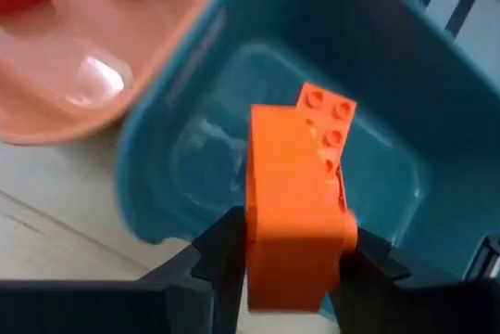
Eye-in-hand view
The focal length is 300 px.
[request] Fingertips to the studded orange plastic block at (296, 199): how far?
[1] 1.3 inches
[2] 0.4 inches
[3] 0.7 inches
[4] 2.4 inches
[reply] 1
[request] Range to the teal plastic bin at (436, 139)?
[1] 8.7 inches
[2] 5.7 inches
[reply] 1
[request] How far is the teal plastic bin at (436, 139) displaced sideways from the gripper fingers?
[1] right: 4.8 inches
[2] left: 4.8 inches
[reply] 1
